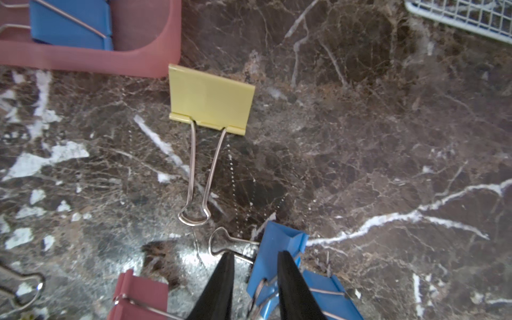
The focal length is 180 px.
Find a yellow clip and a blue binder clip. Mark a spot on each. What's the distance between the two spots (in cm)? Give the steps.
Yellow clip: at (210, 99), depth ≈ 11.2 cm
Blue binder clip: at (66, 22), depth ≈ 10.1 cm
Gap across the image ≈ 8.7 cm
Depth gap = 11.2 - 10.1 = 1.1 cm
Total distance = √(gap across the image² + depth gap²) = √(8.7² + 1.1²) = 8.8 cm
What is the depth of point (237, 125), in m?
0.124
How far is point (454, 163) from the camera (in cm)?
16.7
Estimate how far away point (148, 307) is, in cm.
10.5
